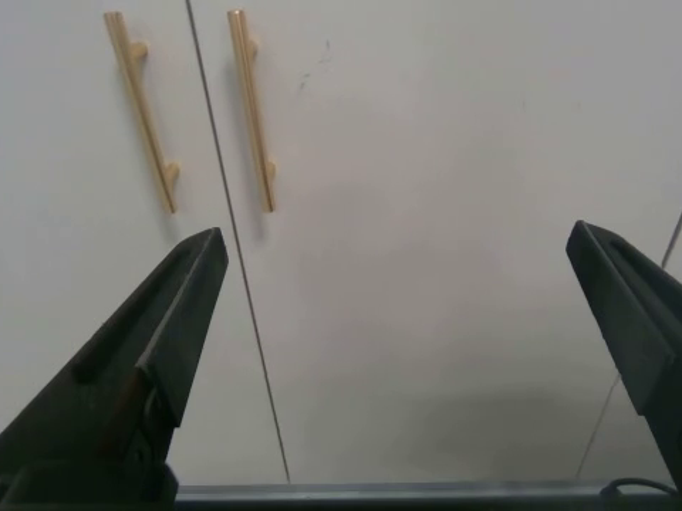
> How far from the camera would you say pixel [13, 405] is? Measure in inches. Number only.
22.6
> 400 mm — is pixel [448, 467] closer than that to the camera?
no
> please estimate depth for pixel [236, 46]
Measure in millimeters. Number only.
311
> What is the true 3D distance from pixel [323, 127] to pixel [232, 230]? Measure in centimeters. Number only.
12.8
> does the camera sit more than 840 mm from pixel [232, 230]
no
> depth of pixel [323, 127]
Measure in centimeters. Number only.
35.4
